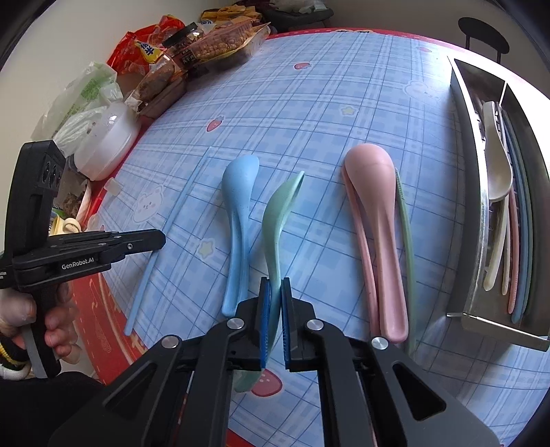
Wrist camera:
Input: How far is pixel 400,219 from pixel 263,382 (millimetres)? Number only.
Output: 146
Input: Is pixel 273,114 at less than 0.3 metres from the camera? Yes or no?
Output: yes
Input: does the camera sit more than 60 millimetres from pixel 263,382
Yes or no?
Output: yes
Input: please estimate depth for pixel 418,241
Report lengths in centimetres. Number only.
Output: 11.6
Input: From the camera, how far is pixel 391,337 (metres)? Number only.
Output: 0.089
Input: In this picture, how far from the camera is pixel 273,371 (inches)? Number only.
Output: 4.7
